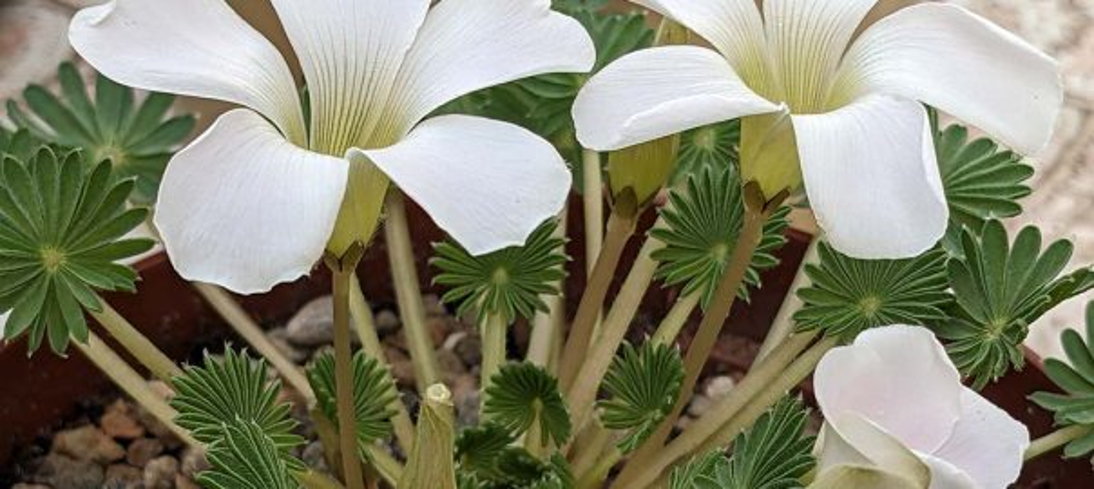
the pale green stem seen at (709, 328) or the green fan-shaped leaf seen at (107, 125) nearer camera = pale green stem
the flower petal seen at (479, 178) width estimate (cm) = 1.6
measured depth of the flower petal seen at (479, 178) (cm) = 15.9
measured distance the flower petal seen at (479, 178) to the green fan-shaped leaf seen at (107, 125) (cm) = 7.1
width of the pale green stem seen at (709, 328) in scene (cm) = 0.2
